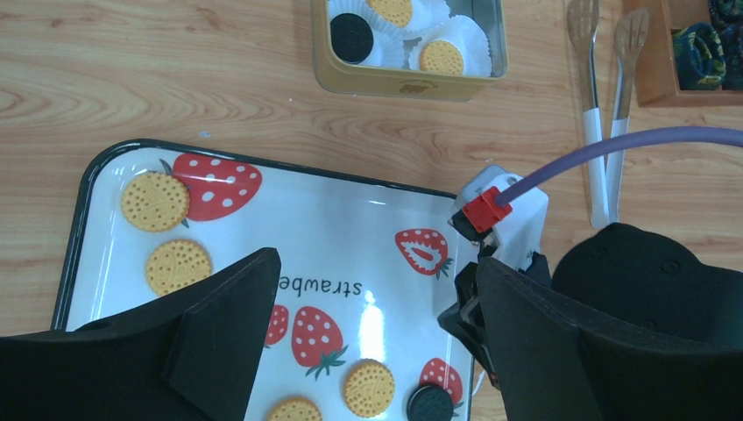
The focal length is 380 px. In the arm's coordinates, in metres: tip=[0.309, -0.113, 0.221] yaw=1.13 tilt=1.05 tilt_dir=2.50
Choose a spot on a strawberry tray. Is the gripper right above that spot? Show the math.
Strawberry tray: pixel (375, 253)
Where the gripper would land: (303, 264)
Error right in the picture ≈ 0.069 m
Error up in the picture ≈ 0.011 m
Picture right, in the arm's axes = (cos(yaw), sin(yaw)) = (cos(1.13), sin(1.13)) = (0.427, 0.904)
Picture up, in the arm's axes = (-sin(yaw), cos(yaw)) = (-0.904, 0.427)
Move = error right * picture right + error up * picture up = 0.069 * (0.427, 0.904) + 0.011 * (-0.904, 0.427) = (0.020, 0.067) m
Goal = tip + move = (0.309, -0.113) + (0.020, 0.067) = (0.329, -0.046) m
Length of the move = sqrt(0.020^2 + 0.067^2) = 0.070 m
Lined up (within 0.02 m)? 0.070 >= 0.02, so no
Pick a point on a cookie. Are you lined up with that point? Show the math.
Cookie: pixel (156, 202)
Where the gripper would land: (303, 264)
Error right in the picture ≈ -0.123 m
Error up in the picture ≈ 0.048 m
Picture right, in the arm's axes = (cos(yaw), sin(yaw)) = (cos(1.13), sin(1.13)) = (0.427, 0.904)
Picture up, in the arm's axes = (-sin(yaw), cos(yaw)) = (-0.904, 0.427)
Move = error right * picture right + error up * picture up = -0.123 * (0.427, 0.904) + 0.048 * (-0.904, 0.427) = (-0.096, -0.091) m
Goal = tip + move = (0.309, -0.113) + (-0.096, -0.091) = (0.213, -0.204) m
Length of the move = sqrt((-0.096)^2 + (-0.091)^2) = 0.132 m
Lined up (within 0.02 m)? 0.132 >= 0.02, so no
